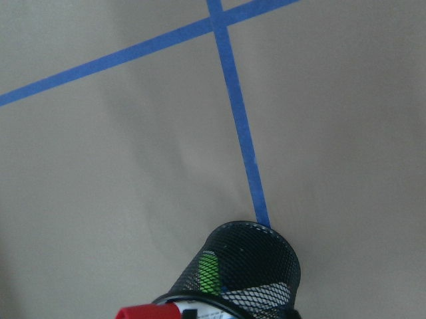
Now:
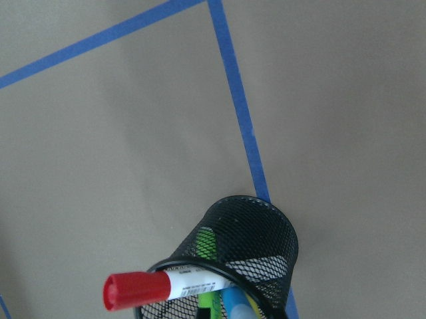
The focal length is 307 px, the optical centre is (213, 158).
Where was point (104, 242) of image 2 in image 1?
[103, 260]
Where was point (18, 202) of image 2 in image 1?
[18, 217]
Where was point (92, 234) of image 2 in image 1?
[91, 252]
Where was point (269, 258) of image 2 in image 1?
[271, 285]
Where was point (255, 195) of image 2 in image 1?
[257, 221]
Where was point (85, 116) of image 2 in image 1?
[88, 136]
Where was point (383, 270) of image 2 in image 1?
[380, 300]
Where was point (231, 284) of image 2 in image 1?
[233, 318]
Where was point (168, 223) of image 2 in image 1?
[168, 244]
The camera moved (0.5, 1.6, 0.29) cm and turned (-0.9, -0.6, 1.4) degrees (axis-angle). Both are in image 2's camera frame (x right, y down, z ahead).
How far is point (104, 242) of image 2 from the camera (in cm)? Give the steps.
Same point in image 1: (103, 260)
Lens distortion: small
Without the rotation = (103, 260) rotated by (0.9, 0.6, -1.4) degrees = (110, 257)
Parallax in y = 257 − 242 = 15 px
Pixels from centre = 257 − 158 = 99 px
Depth = (focal length × move down − pixels from centre × move ahead) / parallax = (307 × 1.6 − 99 × 0.29) / 15 = (491.2 − 28.71) / 15 = 462.49 / 15 = 30.8 cm
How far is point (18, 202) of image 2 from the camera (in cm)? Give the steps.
Same point in image 1: (18, 217)
Lens distortion: small
Without the rotation = (18, 217) rotated by (0.9, 0.6, -1.4) degrees = (24, 216)
Parallax in y = 216 − 202 = 14 px
Pixels from centre = 216 − 158 = 58 px
Depth = (focal length × move down − pixels from centre × move ahead) / parallax = (307 × 1.6 − 58 × 0.29) / 14 = (491.2 − 16.82) / 14 = 474.38 / 14 = 33.9 cm
